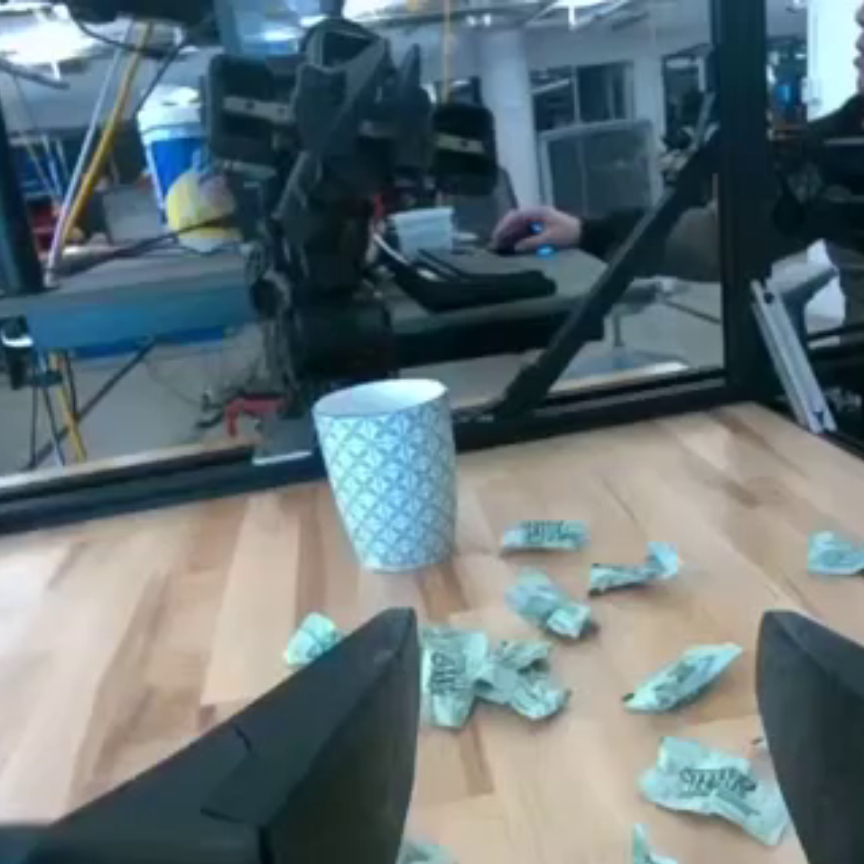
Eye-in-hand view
The overall length of the cup located at (x=385, y=437) works out to 12 cm.
In reality, the cup located at (x=385, y=437) is 7 cm wide.
Seen from the camera, the green packet located at (x=686, y=675) lies at a depth of 38 cm.
